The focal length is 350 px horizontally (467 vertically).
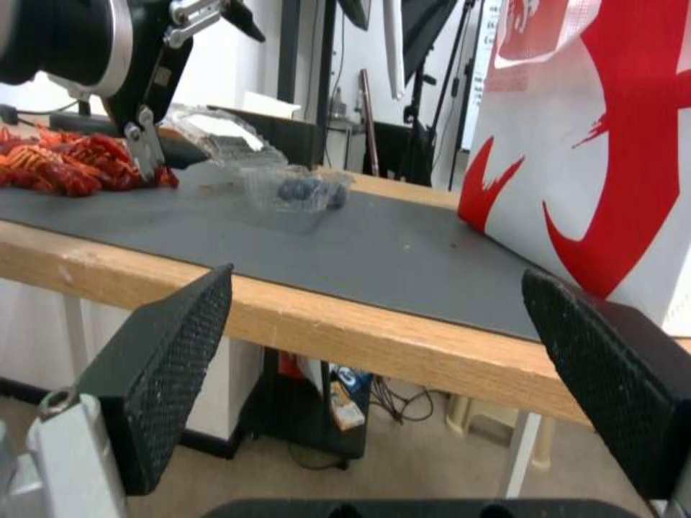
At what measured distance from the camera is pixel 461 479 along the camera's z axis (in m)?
1.21

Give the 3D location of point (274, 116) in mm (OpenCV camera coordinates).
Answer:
(-155, -240, 745)

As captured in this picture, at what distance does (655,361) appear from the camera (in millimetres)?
75

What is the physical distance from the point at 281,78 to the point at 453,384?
914mm

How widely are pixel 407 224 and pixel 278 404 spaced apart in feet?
3.15

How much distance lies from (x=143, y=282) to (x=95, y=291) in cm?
4.1

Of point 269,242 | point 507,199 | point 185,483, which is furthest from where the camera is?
point 185,483

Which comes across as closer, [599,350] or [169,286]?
[599,350]

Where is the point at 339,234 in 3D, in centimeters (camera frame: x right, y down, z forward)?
(-0.8, -2.6, 38.8)

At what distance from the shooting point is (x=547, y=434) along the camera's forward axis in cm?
128.7

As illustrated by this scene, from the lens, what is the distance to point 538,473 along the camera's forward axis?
1270 mm

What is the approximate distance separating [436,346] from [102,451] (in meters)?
0.19

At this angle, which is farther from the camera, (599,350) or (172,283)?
(172,283)

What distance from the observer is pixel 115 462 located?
0.223 ft

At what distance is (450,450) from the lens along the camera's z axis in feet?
4.30

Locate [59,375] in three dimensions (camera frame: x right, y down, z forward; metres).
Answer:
(-0.968, 0.278, 1.166)

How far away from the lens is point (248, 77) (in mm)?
939

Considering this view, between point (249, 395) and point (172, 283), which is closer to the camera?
point (172, 283)

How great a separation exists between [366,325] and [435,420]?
1.33 m

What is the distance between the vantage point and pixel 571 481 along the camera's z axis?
1268mm

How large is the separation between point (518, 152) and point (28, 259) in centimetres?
46.7

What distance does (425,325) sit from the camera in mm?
240

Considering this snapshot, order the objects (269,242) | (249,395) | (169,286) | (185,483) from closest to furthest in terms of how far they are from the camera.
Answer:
1. (169,286)
2. (269,242)
3. (185,483)
4. (249,395)
